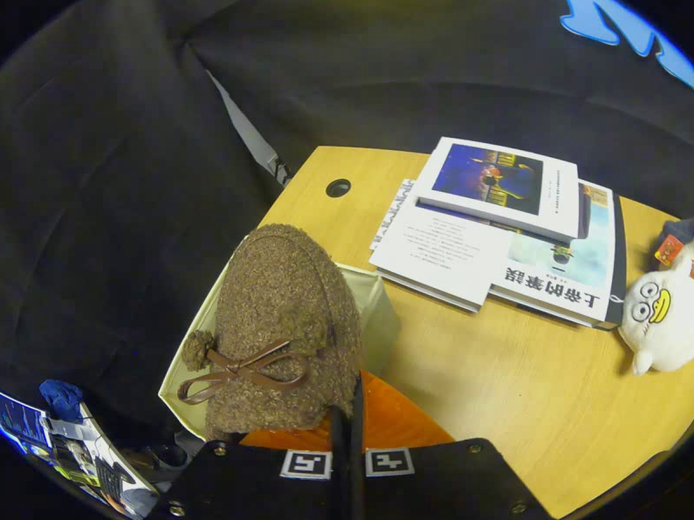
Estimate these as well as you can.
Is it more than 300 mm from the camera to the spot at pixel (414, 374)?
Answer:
yes
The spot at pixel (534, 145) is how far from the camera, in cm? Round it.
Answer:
46
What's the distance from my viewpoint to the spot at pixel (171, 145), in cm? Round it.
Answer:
69
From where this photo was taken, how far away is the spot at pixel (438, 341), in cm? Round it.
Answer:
37
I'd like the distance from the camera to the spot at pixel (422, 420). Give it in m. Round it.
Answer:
0.09
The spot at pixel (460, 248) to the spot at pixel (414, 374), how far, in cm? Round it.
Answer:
21
